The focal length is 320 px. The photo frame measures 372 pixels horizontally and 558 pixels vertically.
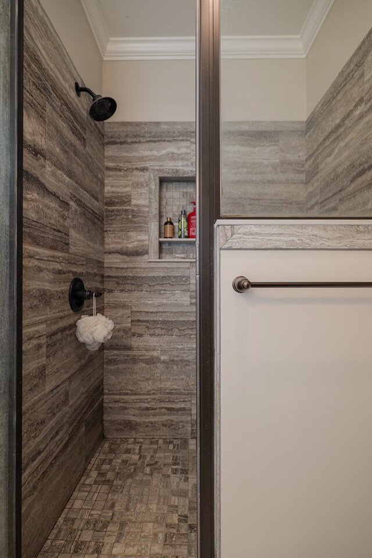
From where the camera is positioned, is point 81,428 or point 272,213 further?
point 81,428

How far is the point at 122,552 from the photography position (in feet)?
4.14

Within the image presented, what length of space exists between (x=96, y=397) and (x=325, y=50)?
82.6 inches

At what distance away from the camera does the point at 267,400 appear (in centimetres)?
91

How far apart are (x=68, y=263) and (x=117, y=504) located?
1194mm

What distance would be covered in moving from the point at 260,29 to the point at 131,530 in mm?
1932

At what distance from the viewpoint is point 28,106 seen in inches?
49.1

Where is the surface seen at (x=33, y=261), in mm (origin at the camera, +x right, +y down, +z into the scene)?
(-609, -68, 1282)

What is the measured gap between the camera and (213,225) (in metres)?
0.93

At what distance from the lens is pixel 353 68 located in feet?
3.25

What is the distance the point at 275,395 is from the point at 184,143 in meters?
1.85

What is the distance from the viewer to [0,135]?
3.10ft

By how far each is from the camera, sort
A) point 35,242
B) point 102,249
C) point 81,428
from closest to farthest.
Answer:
point 35,242
point 81,428
point 102,249

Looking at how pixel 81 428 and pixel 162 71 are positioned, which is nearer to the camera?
pixel 81 428

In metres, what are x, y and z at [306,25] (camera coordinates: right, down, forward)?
(0.36, -0.76, 0.96)

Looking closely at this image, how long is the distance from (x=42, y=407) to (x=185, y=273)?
4.07 ft

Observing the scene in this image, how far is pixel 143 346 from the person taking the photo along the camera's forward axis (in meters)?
2.27

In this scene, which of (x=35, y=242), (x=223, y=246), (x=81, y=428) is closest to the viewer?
(x=223, y=246)

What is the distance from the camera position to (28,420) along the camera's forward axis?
4.06 feet

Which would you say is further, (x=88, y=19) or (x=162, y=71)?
(x=162, y=71)

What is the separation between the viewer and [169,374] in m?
2.26

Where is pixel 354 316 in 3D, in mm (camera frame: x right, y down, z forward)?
(479, 106, 911)

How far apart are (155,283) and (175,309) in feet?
0.76
